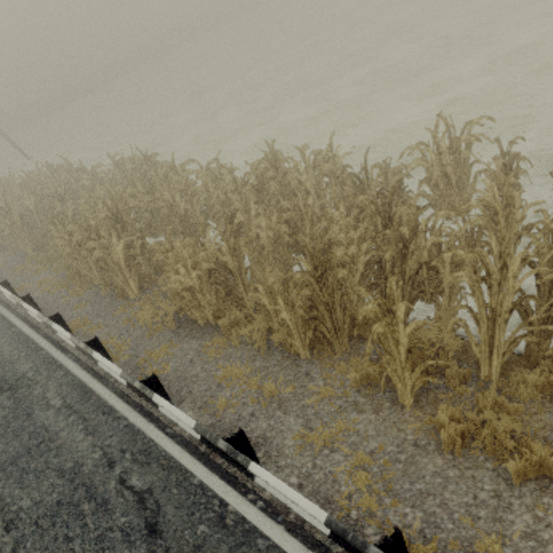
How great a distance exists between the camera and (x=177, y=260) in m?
9.43

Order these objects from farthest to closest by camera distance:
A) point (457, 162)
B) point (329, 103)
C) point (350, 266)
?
1. point (329, 103)
2. point (457, 162)
3. point (350, 266)

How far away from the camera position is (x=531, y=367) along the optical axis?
21.4ft

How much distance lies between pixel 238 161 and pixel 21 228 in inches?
311

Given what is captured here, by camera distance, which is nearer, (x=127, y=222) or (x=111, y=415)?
(x=111, y=415)

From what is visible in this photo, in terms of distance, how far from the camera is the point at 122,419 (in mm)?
7508

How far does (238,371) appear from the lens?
7765 mm

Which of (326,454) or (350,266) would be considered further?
(350,266)

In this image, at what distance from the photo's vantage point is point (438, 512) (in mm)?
5065

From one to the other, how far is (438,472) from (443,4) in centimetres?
2843

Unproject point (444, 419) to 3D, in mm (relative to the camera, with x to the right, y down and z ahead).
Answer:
(1810, 1599, 5771)

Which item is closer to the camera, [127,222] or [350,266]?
[350,266]

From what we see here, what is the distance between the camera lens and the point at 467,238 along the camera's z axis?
8250 mm

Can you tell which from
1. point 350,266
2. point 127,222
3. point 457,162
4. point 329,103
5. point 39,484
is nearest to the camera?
point 39,484

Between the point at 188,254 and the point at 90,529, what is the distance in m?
5.12

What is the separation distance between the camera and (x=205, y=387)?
25.8ft

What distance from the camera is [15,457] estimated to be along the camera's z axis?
24.0 ft

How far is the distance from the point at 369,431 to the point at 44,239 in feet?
46.6

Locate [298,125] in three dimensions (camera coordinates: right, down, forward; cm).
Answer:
(62, -527, 2040)

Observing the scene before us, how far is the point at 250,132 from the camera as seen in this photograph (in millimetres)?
22165
